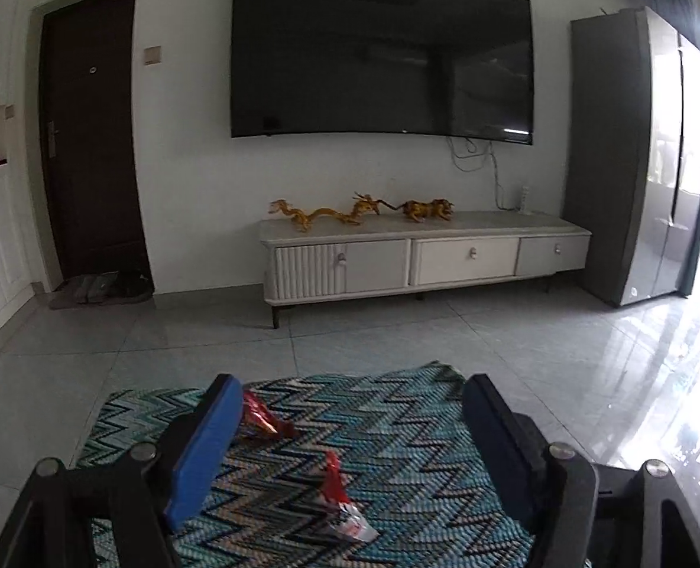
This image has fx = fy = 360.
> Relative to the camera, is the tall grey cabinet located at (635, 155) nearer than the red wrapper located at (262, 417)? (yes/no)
No.
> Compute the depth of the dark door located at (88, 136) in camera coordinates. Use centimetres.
174 centimeters.
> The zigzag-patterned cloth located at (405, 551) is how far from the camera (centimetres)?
29 centimeters.
